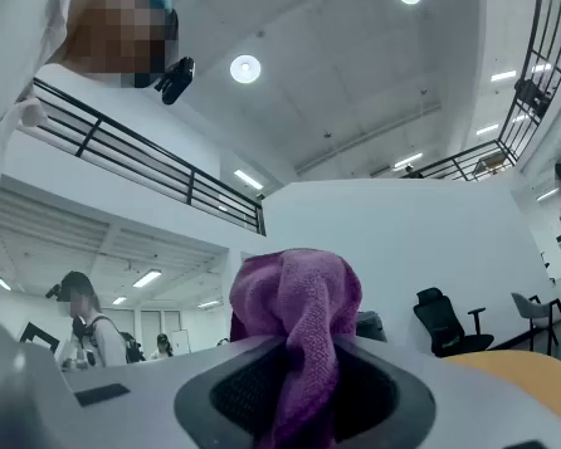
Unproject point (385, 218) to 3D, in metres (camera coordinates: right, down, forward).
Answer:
(1.516, -0.111, 2.488)

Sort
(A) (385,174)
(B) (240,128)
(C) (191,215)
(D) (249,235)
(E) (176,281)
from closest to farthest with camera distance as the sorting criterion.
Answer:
(C) (191,215) < (D) (249,235) < (E) (176,281) < (B) (240,128) < (A) (385,174)

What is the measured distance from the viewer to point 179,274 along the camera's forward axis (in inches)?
154.13

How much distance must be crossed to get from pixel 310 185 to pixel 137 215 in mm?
2699

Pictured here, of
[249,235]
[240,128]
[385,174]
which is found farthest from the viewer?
[385,174]

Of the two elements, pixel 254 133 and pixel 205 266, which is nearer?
pixel 205 266

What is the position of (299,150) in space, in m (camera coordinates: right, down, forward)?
(0.635, -2.605, 6.420)

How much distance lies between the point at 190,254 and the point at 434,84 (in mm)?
7866

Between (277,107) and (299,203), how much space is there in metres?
3.318

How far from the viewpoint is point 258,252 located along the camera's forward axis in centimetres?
327.0

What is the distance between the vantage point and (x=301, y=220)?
129.09 inches

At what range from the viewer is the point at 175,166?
119.85 inches

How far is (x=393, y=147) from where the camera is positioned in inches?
247.01

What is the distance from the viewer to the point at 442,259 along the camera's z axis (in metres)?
1.886

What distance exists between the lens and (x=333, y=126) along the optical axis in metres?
5.668

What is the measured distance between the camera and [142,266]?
3.191m

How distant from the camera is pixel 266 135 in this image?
5727 millimetres

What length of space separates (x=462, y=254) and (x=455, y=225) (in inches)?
16.23

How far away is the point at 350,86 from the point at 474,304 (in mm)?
5764

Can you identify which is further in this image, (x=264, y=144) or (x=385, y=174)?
(x=385, y=174)

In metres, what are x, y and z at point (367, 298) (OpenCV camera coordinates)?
(1.158, 0.995, 2.238)

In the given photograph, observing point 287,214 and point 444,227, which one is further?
point 287,214

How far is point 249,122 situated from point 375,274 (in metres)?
5.212
